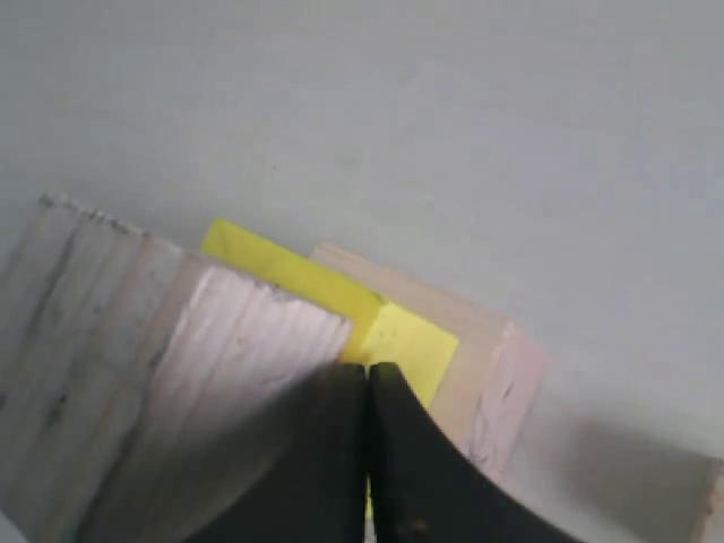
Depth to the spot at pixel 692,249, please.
roughly 22.2 cm

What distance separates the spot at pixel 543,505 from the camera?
roughly 22.0 cm

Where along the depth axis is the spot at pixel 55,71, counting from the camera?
roughly 49.1 cm

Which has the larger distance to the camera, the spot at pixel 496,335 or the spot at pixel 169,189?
the spot at pixel 169,189

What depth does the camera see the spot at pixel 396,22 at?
roughly 32.8 cm

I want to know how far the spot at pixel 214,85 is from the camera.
roughly 38.9 cm

